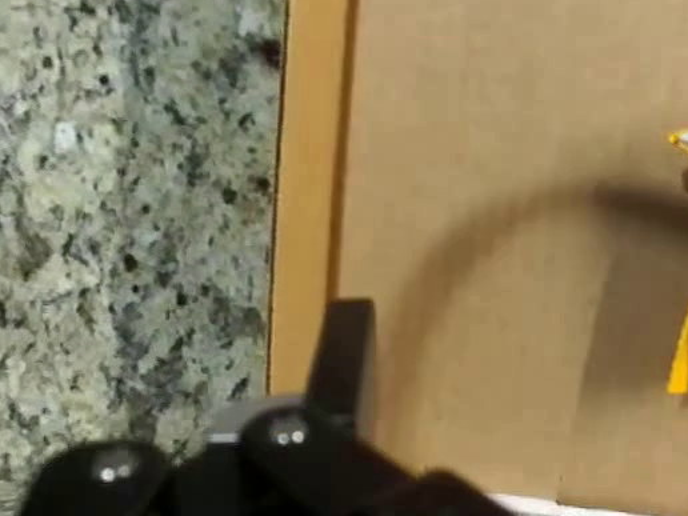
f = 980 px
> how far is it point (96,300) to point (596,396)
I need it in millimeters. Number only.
171
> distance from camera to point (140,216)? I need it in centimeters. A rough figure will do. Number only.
34
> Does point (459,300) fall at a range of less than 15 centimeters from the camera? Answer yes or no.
no
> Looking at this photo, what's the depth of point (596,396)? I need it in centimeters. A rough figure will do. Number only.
31
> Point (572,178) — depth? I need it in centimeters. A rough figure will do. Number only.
30
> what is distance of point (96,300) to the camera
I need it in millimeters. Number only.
346
